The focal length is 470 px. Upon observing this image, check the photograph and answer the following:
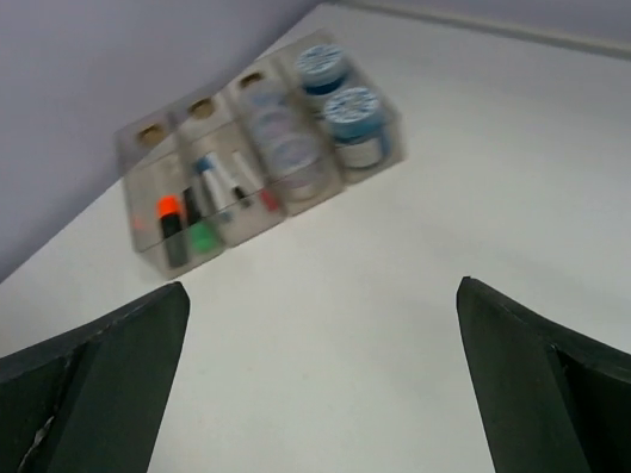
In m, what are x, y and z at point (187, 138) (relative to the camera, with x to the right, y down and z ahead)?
(-0.178, -0.137, 0.668)

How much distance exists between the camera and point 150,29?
64.8cm

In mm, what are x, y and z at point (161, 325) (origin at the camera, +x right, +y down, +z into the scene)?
(-42, 24, 131)

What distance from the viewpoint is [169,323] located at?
137mm

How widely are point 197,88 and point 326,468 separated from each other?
0.583 m

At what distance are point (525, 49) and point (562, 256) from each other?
321mm

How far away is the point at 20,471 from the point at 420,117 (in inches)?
21.91

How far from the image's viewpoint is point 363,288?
454mm

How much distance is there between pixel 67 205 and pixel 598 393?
71.3cm

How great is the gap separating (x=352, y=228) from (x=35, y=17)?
439 mm

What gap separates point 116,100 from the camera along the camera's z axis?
0.655 metres

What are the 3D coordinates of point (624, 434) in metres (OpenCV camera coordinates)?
(0.042, 0.027, 0.061)

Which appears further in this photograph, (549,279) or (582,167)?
(582,167)

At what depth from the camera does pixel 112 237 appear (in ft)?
1.993

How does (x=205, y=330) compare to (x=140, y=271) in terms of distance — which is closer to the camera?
(x=205, y=330)

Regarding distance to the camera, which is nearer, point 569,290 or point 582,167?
point 569,290

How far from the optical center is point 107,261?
0.582m

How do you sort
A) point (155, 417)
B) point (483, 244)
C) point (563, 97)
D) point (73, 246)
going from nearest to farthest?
point (155, 417)
point (483, 244)
point (563, 97)
point (73, 246)

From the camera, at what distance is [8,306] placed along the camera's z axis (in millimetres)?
582

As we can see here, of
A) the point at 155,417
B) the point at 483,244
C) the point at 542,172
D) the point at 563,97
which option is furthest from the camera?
the point at 563,97

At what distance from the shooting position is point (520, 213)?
44.9 cm

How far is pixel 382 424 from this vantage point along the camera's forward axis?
1.226ft

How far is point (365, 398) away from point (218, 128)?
44.1 centimetres
